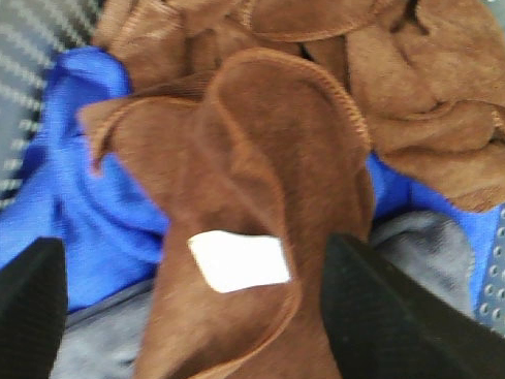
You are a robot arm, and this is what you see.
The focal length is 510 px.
The reddish-brown towel at (x=278, y=120) lies ahead of the gripper tips, along the gripper axis, by one hundred eight millimetres.
To reach the blue cloth at (x=70, y=213), the hand has to go left.
The in-plane displacement between the gripper axis and the reddish-brown towel at (x=278, y=120) amounts to thirty-nine millimetres to the right and one millimetre up.
Aiming the tool tip at the grey basket at (x=19, y=69) without moving forward requires seventy millimetres to the left and twenty-four millimetres up.
Projected onto the approach axis, the distance from the fingertips to the grey basket at (x=19, y=69) comes to one hundred nine millimetres.
